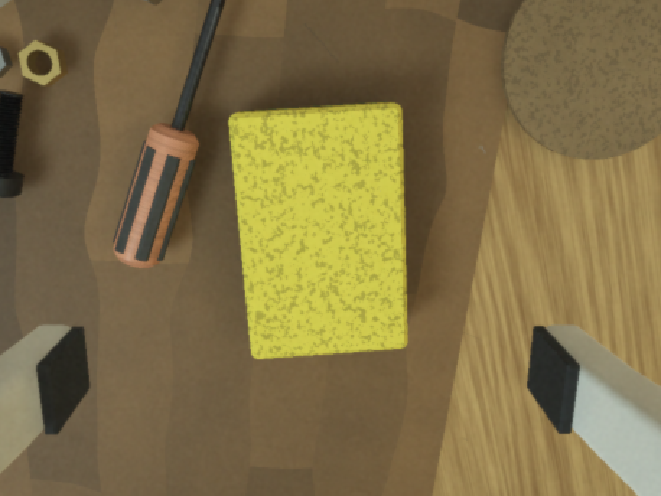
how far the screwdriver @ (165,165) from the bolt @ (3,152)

2.8 inches

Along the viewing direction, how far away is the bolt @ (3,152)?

9.6 inches

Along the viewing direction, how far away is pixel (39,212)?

10.4 inches

